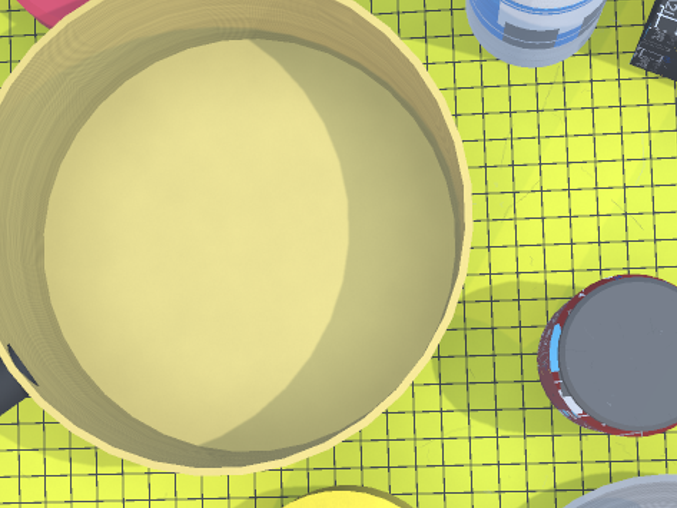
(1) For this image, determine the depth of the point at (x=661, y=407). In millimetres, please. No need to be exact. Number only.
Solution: 630
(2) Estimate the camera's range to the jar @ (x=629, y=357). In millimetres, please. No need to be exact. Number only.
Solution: 633
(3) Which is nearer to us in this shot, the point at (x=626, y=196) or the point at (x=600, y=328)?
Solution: point at (x=600, y=328)
